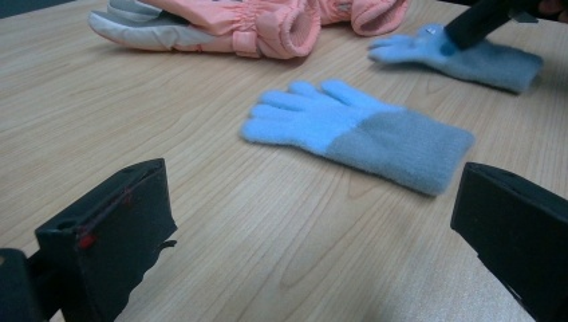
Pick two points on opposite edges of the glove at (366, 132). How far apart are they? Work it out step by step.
Physical size ≈ 13.1 cm
Edge pixels: (259, 101), (460, 160)
Size in pixels = √((460 - 259)² + (160 - 101)²) = 209 px
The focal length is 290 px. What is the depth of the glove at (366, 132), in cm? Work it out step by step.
Depth = focal length · physical size / size in pixels = 290 · 13.1 / 209 = 18.2 cm
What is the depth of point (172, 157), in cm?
17.8
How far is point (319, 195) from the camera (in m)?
0.16
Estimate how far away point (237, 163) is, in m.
0.17
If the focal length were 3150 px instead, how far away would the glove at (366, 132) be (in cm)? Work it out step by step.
Depth = focal length · physical size / size in pixels = 3150 · 13.1 / 209 = 197.4 cm
